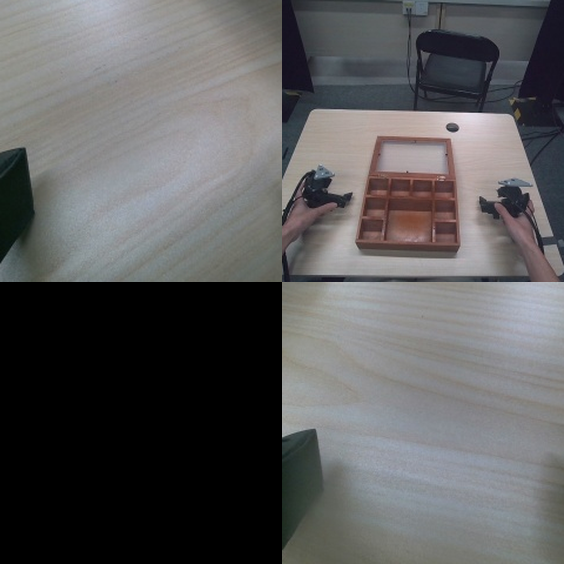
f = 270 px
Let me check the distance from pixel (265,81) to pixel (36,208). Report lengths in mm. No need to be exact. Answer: 112 mm
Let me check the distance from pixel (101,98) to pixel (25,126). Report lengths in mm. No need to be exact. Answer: 34 mm
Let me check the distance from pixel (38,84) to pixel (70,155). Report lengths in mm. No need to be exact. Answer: 40 mm
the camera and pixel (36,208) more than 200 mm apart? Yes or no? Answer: No
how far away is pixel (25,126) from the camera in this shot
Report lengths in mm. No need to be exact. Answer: 112 mm
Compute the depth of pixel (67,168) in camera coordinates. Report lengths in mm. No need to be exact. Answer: 105 mm
